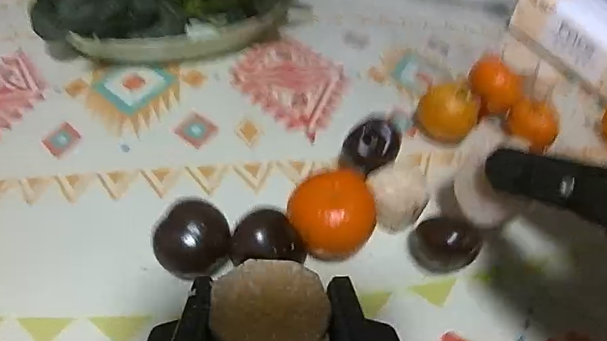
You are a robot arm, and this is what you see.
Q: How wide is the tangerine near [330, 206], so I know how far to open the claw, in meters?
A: Around 0.031 m across.
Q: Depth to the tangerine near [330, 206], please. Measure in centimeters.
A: Around 14.7 cm.
